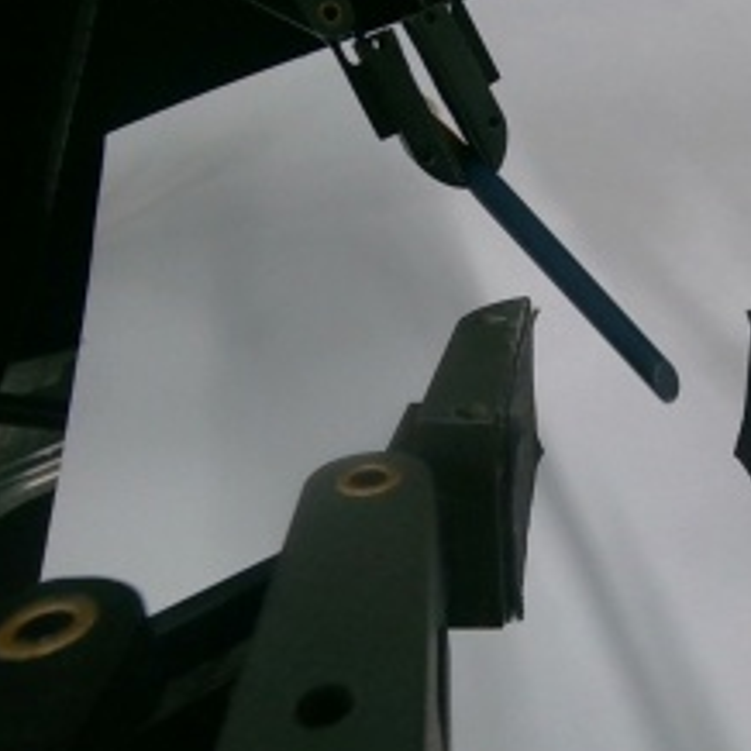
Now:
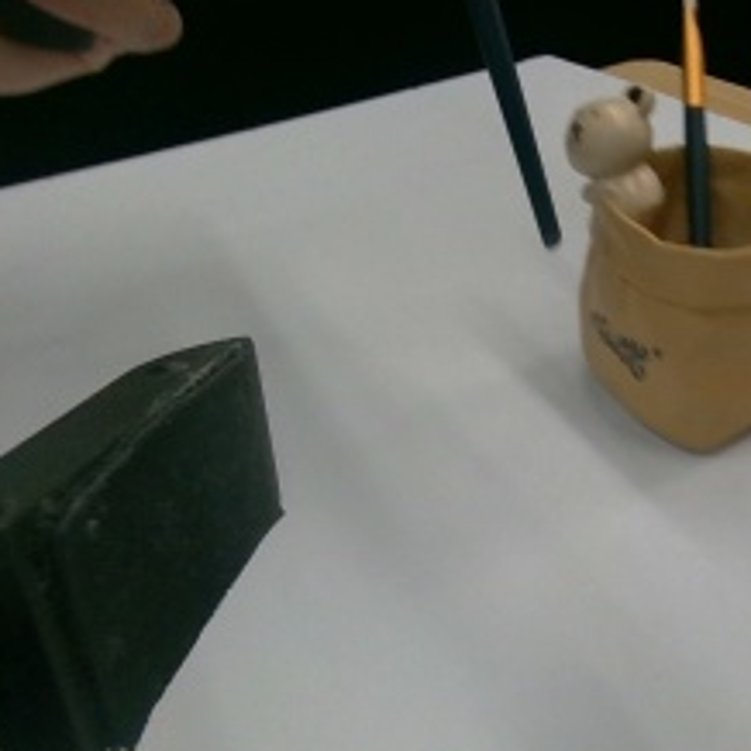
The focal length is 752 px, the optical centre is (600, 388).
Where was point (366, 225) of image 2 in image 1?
[621, 106]
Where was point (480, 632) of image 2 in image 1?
[741, 683]
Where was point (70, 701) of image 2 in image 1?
on the gripper
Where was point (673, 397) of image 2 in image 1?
out of view
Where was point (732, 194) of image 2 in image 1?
out of view
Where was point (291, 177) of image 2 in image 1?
[540, 45]
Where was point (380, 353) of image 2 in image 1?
[633, 278]
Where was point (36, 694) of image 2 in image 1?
on the gripper
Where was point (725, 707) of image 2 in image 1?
out of view
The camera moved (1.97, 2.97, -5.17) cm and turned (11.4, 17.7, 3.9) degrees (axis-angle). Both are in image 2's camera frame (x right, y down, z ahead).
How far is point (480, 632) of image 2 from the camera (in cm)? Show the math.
In image 1: (741, 683)
Lens distortion: small
With the camera's turn undone = (741, 683) rotated by (-11.4, -17.7, -3.9) degrees = (535, 864)
Disparity in y = 864 − 632 = 232 px
Pixels from centre = 864 − 388 = 476 px
Depth = (focal length × move down − pixels from centre × move ahead) / disparity = (752 × 2.97 − 476 × (-5.17)) / 232 = (2233.44 − (-2460.92)) / 232 = 4694.36 / 232 = 20.2 cm
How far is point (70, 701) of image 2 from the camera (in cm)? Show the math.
In image 1: it moves with the camera, so can't triangulate
Depth by eye ≈ 5.8 cm
